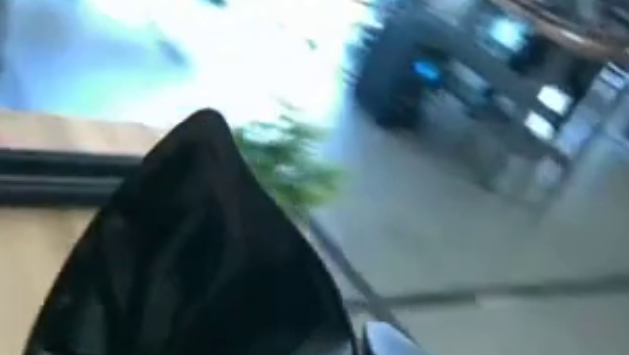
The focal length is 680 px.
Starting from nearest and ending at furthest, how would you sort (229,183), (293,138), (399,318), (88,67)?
(229,183)
(293,138)
(399,318)
(88,67)

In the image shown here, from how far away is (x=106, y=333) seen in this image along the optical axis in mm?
142

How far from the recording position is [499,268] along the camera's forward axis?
2.770 m

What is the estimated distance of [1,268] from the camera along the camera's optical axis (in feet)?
1.768

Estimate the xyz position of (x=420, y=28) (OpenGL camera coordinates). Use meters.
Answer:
(0.544, 0.763, -3.594)

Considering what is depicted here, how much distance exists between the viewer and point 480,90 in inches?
144.45

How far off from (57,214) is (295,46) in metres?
3.609

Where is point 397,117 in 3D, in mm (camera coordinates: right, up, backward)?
(446, 318, -3717)

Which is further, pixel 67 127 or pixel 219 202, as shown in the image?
pixel 67 127

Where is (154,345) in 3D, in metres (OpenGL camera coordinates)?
(-0.033, -0.035, -0.138)

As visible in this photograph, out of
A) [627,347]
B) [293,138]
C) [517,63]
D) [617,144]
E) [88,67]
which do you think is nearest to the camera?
[293,138]

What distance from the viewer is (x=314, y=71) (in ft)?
13.197

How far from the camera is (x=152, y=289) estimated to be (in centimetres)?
14.0

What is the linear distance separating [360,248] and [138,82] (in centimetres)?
123.2

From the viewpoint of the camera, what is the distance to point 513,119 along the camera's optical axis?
3.461m

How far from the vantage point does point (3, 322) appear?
491 millimetres

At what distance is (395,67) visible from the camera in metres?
3.615

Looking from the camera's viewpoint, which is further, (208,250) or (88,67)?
(88,67)

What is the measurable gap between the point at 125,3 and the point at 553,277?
257.5 centimetres

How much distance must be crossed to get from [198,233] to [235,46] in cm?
373.4

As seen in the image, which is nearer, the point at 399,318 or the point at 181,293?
the point at 181,293

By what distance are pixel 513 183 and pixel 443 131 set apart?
52.6 cm

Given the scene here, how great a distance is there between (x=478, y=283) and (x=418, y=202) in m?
0.564
